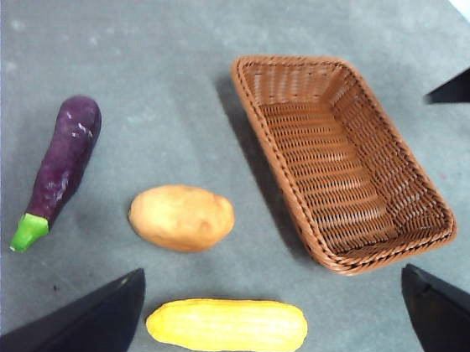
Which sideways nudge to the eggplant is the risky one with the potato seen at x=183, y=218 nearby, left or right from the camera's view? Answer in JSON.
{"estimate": "right"}
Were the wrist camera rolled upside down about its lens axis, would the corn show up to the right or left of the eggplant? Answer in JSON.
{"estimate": "left"}
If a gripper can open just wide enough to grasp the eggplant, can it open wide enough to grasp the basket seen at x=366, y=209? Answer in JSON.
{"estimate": "no"}
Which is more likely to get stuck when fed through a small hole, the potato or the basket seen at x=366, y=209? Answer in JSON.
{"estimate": "the basket"}
